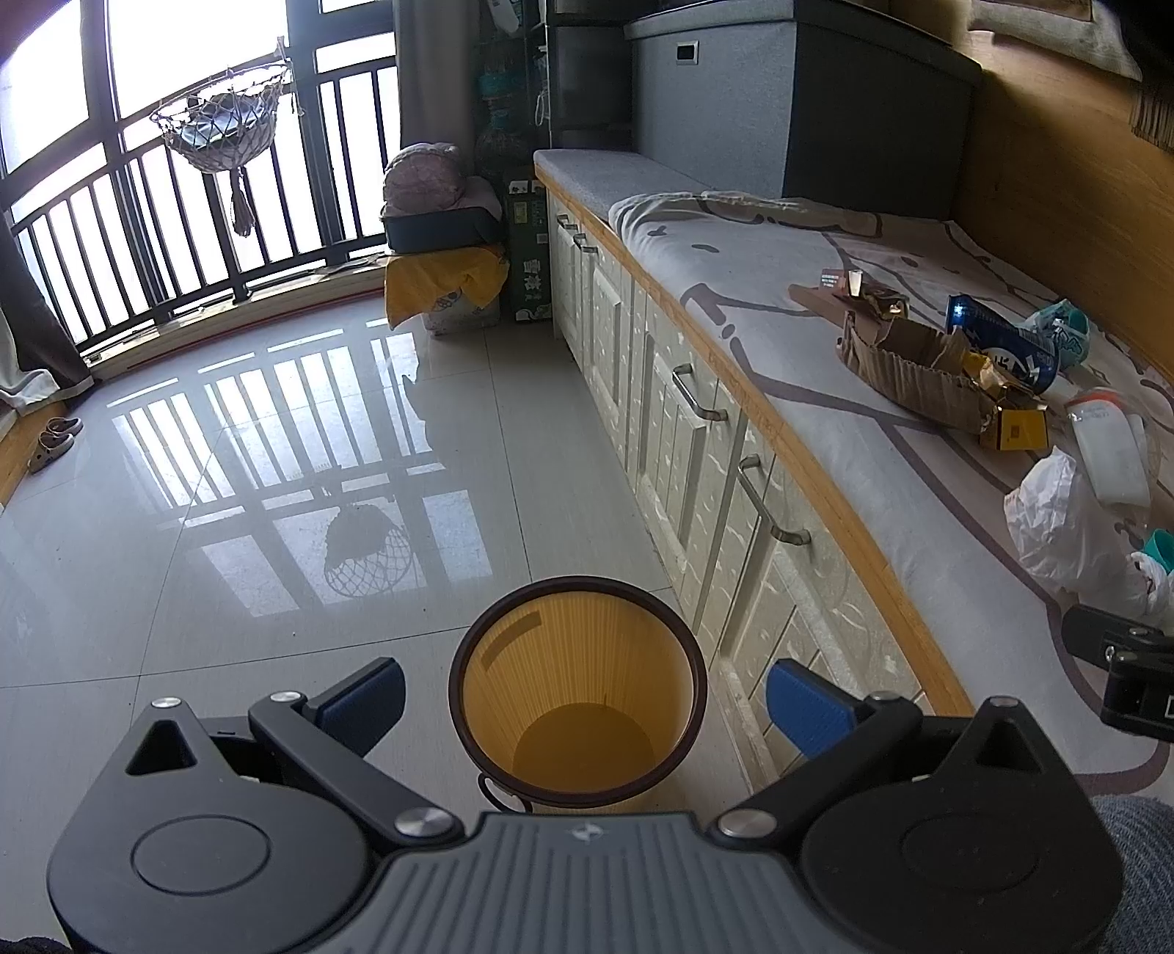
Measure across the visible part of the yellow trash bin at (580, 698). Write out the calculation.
Real size ≈ 24.5 cm
Edges: (448, 691), (706, 691)
Size in pixels = 706 - 448 = 258 px
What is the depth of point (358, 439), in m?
1.21
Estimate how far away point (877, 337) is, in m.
0.37
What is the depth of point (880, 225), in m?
0.63
